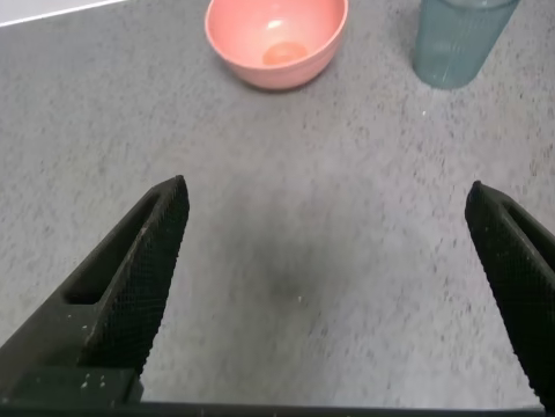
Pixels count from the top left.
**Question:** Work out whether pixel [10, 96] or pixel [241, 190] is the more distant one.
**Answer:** pixel [10, 96]

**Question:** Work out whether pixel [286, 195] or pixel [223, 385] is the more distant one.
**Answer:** pixel [286, 195]

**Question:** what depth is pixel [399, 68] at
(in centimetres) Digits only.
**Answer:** 41.5

